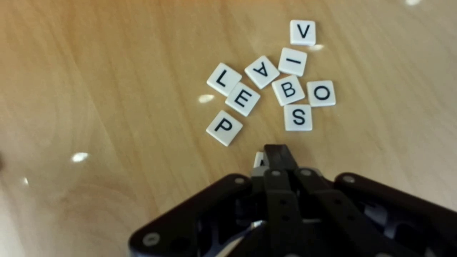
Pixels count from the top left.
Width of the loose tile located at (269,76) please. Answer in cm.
2.0 cm

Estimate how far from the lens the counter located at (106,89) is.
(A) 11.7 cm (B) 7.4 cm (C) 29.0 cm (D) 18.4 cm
(D)

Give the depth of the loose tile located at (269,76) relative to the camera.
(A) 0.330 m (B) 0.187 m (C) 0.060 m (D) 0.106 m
(B)

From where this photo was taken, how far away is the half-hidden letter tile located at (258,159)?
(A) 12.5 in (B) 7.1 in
(B)

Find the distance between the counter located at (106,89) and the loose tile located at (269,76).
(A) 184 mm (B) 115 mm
(B)

